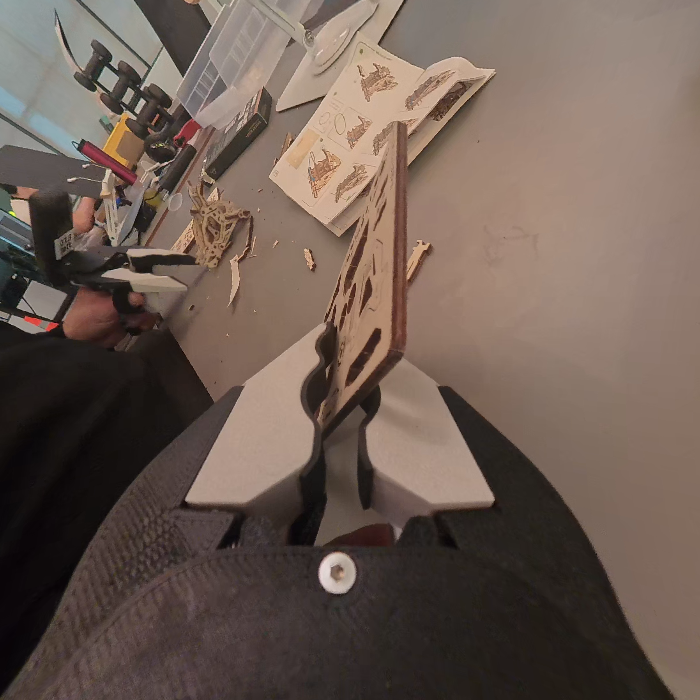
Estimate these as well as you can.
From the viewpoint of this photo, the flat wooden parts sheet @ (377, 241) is 9cm away.
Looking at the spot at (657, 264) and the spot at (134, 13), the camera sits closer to the spot at (657, 264).
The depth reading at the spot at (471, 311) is 18cm.
